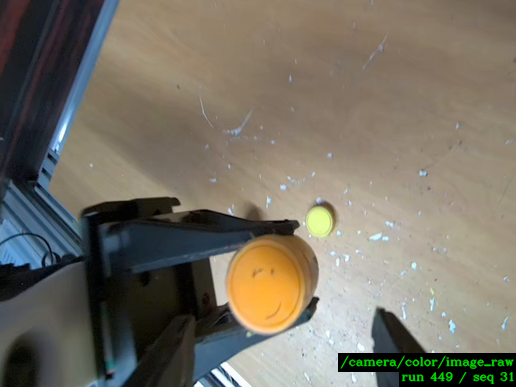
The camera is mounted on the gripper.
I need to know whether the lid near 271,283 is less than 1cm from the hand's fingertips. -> No
